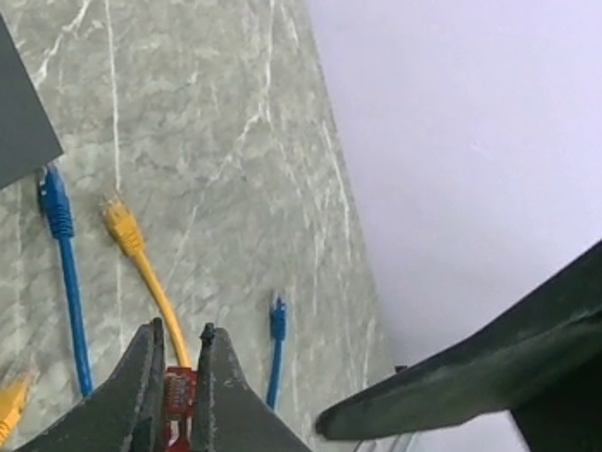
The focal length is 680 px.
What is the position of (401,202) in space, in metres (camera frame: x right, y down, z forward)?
(0.111, -0.026, 0.788)

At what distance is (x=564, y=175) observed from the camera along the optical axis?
28.63 inches

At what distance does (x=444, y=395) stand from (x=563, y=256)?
61.2 centimetres

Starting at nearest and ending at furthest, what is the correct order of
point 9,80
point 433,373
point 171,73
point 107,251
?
point 433,373 < point 9,80 < point 107,251 < point 171,73

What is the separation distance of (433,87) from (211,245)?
0.385 m

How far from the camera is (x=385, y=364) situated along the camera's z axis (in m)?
0.773

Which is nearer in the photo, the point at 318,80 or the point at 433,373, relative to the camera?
the point at 433,373

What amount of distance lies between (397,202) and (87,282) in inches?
19.63

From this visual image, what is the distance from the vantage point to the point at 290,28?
27.65 inches

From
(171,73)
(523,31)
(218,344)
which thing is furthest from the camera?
(523,31)

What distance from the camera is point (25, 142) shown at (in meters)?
0.291

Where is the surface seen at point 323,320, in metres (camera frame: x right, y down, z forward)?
(0.020, 0.087, 0.631)

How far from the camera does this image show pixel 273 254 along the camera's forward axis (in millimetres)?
560

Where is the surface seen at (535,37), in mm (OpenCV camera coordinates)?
(231, -187, 713)

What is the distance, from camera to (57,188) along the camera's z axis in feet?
1.048

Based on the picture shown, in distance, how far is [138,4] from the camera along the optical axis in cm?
44.6

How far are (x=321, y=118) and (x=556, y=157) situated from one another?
242 millimetres

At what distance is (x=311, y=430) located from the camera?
562 millimetres

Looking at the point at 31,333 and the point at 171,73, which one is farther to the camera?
the point at 171,73

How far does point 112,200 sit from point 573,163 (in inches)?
20.29

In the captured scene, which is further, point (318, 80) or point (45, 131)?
point (318, 80)

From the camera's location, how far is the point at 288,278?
1.903 ft

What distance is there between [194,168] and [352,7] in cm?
38.1
